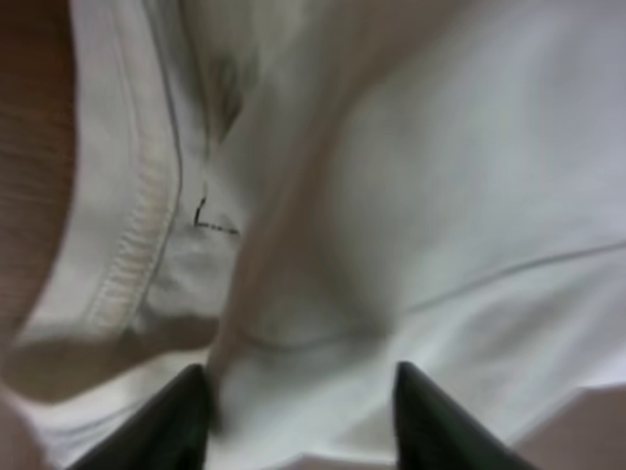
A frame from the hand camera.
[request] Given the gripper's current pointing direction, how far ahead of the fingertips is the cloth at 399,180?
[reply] 0.036 m
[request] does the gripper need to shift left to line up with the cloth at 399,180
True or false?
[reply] false
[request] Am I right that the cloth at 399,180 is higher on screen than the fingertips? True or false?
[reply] true
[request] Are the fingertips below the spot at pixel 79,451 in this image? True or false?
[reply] false
